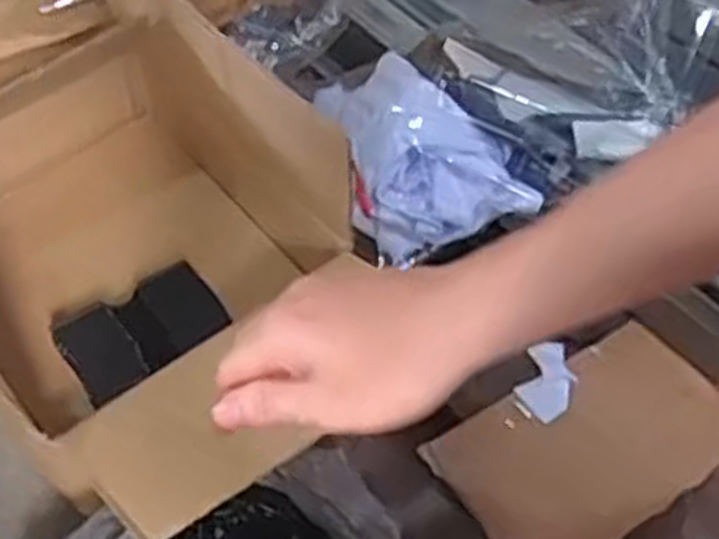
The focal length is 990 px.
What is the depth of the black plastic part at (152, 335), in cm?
83.0
